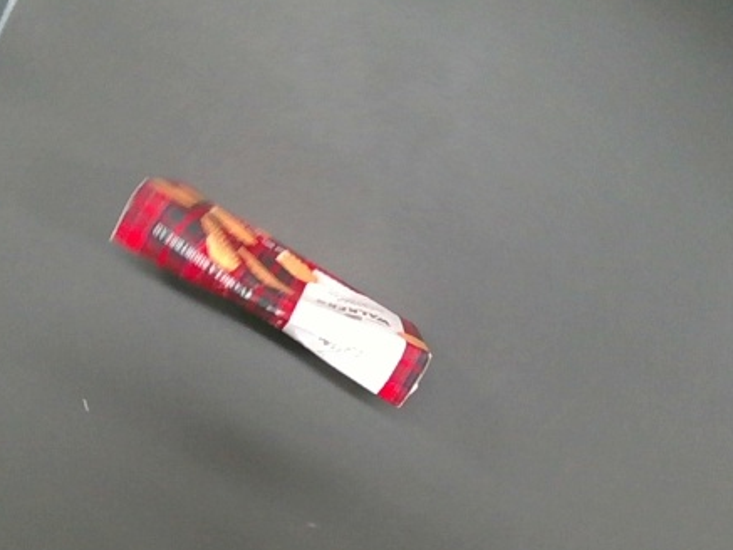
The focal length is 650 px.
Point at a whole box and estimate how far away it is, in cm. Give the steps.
Pixel: (270, 289)
Endpoints: (127, 200), (424, 375)
Size in the image = √((424 - 127)² + (375 - 200)²) = 345 px
True size ≈ 21.5 cm
Distance = focal length · true size / size in the image = 650 · 21.5 / 345 = 40.5 cm
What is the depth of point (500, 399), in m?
0.523
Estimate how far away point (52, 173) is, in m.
0.493
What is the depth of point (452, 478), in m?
0.539
